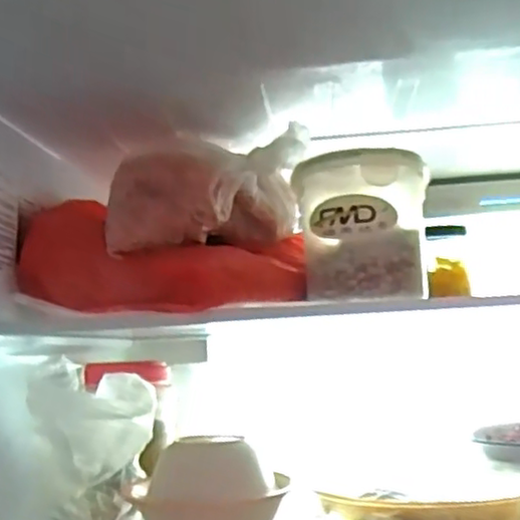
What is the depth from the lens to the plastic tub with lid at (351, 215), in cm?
53.5
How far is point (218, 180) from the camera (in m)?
0.529
